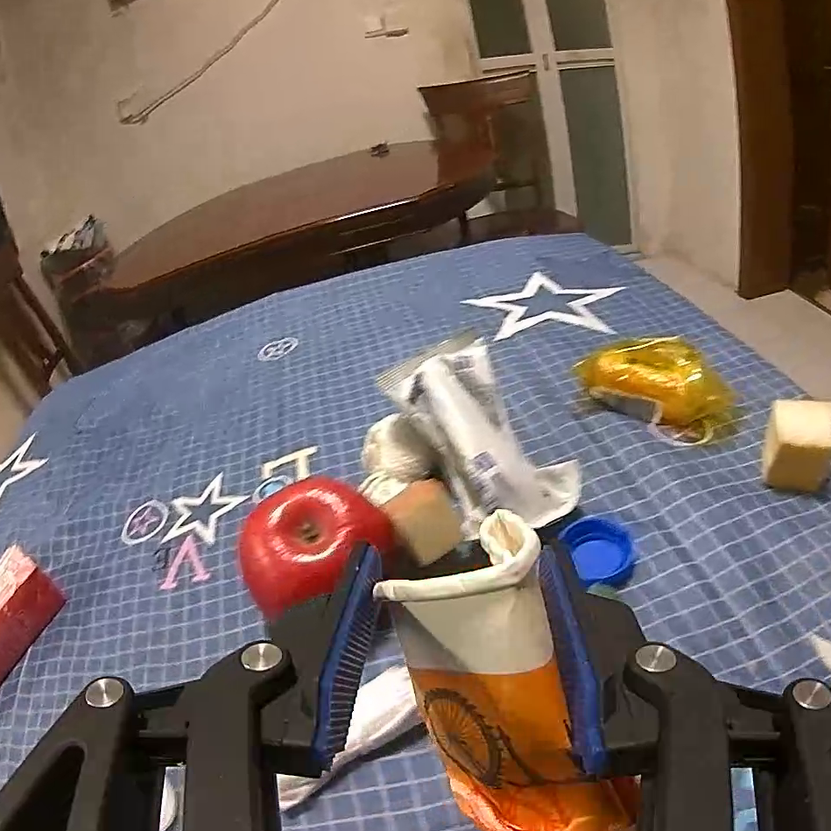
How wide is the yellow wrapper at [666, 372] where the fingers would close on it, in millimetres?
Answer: About 55 mm.
